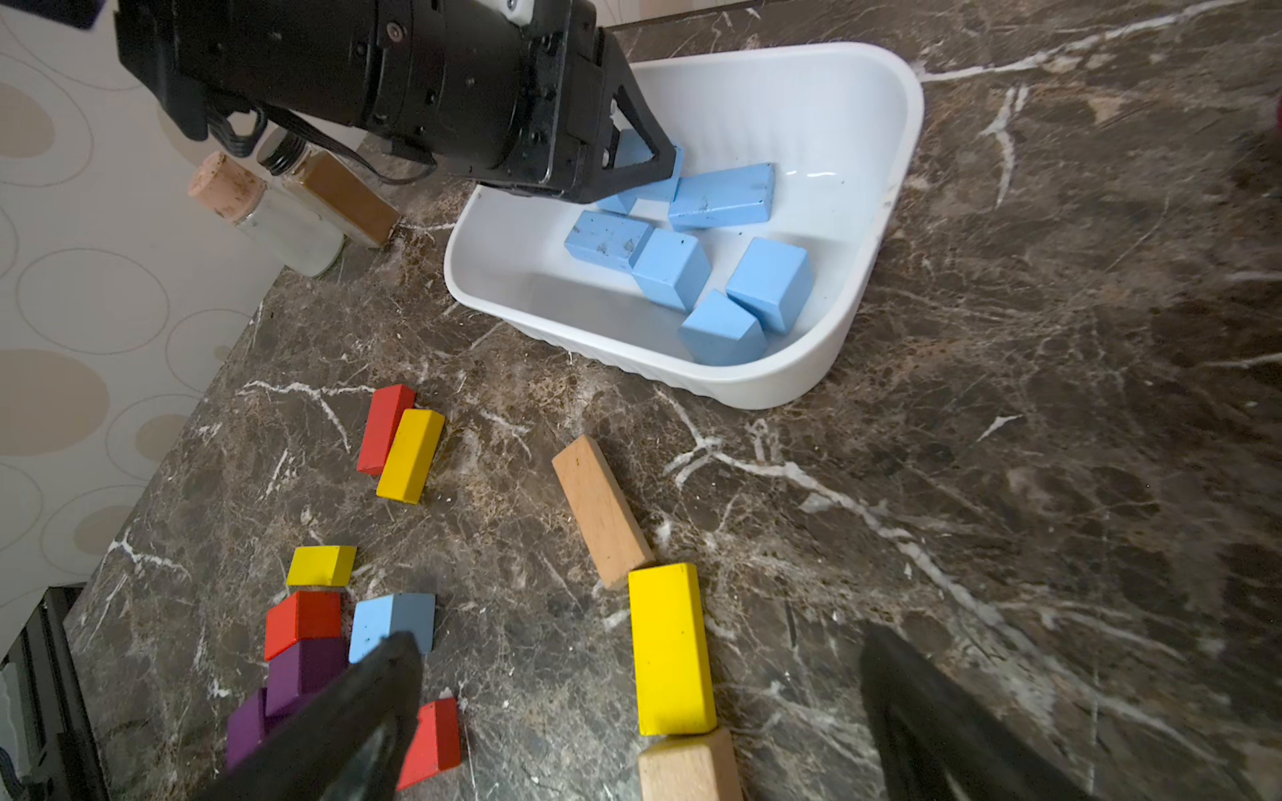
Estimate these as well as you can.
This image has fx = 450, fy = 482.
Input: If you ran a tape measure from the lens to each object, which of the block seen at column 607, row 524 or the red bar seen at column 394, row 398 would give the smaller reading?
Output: the block
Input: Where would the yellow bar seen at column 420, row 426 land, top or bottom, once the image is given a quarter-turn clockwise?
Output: top
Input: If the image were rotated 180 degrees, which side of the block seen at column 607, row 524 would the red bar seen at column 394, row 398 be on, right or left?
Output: right
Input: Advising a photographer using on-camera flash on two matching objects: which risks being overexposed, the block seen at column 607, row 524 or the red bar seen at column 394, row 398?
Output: the block
